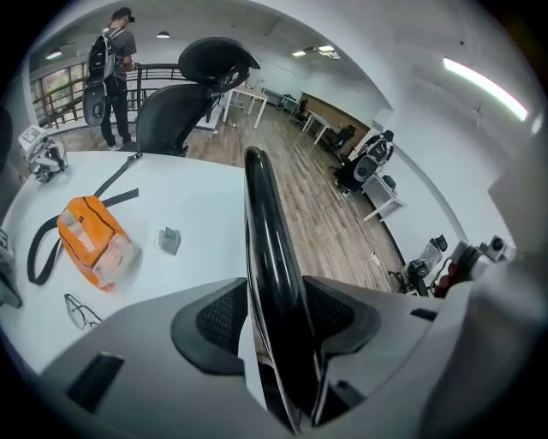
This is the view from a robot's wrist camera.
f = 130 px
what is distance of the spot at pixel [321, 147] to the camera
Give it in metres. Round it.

4.01 m

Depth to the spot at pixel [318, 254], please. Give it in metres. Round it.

1.33 m

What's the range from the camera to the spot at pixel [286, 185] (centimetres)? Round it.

180 cm

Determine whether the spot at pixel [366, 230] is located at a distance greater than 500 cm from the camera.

No

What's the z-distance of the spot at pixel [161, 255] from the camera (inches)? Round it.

7 in

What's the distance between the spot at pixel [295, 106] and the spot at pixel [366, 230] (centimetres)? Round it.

674 cm

